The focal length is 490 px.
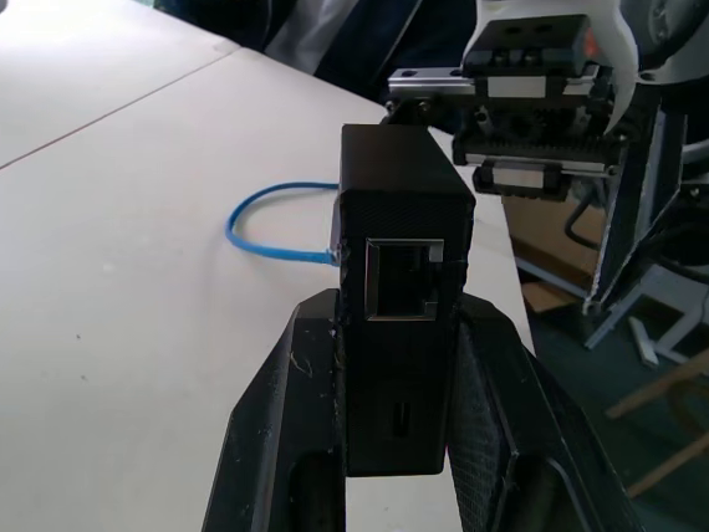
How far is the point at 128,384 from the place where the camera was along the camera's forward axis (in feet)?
0.755

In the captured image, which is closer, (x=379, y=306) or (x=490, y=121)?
(x=379, y=306)

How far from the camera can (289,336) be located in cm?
7.7

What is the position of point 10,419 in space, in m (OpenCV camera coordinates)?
(-0.144, 0.065, 0.199)

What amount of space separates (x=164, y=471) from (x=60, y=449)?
0.142 ft

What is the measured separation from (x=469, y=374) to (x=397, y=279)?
0.019 metres

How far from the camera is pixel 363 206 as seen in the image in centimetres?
7.9

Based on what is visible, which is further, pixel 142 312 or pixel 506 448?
pixel 142 312

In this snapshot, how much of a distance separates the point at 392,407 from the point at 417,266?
0.026 metres

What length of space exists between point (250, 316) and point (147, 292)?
6.1 cm

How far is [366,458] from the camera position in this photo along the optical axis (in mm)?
91

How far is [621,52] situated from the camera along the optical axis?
16.9cm

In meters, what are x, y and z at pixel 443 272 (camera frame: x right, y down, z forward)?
(0.015, 0.001, 0.081)

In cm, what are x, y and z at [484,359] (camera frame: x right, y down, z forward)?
(1.9, 1.4, 7.1)

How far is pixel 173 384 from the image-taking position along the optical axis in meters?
0.239

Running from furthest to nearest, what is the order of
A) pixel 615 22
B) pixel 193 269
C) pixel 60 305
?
pixel 193 269 → pixel 60 305 → pixel 615 22

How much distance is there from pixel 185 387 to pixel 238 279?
0.304ft

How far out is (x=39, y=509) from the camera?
7.02 inches

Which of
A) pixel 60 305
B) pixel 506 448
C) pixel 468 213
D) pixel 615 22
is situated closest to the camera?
pixel 506 448

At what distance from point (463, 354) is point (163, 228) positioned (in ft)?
0.961

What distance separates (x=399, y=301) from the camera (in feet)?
0.273

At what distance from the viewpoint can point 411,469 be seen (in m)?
0.092

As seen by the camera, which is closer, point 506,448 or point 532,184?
point 506,448
